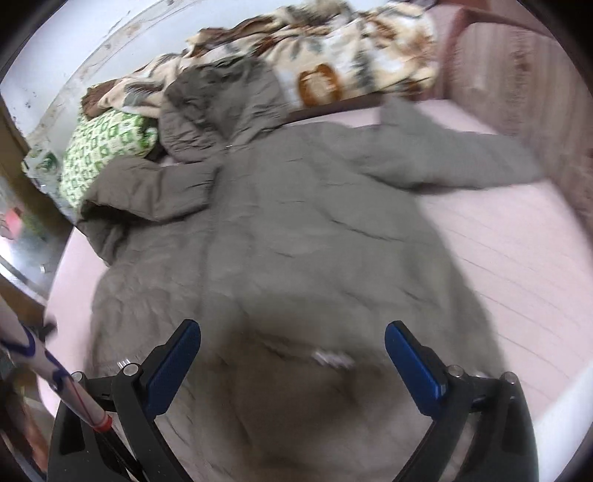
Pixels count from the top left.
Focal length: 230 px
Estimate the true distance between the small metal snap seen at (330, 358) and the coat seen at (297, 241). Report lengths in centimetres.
12 cm
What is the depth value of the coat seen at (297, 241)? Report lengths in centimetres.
24 cm
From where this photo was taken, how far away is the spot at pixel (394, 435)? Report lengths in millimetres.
112 mm
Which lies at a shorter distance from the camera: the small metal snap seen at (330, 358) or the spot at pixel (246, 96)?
the small metal snap seen at (330, 358)
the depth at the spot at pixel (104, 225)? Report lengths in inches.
13 in
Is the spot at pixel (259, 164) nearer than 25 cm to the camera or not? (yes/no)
no
